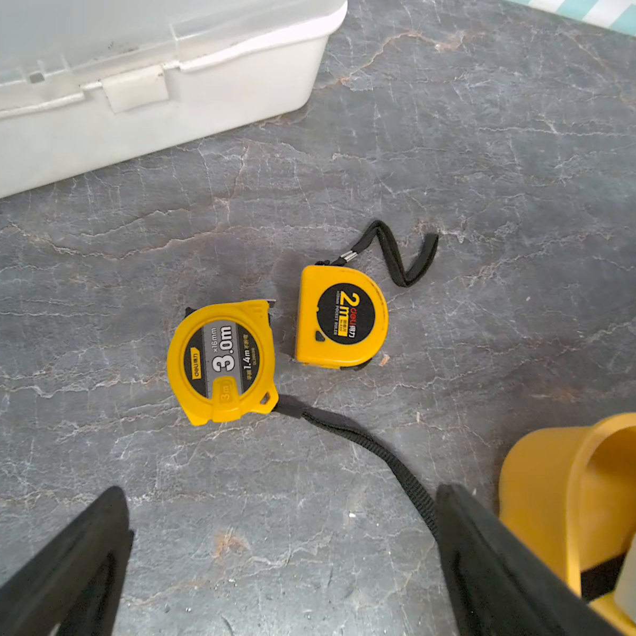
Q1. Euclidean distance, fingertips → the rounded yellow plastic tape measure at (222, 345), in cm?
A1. 10.6

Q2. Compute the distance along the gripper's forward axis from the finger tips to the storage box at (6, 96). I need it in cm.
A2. 12.5

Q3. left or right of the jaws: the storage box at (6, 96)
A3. left

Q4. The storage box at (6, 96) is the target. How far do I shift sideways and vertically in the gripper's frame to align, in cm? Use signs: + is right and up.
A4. -12.5, 9.6

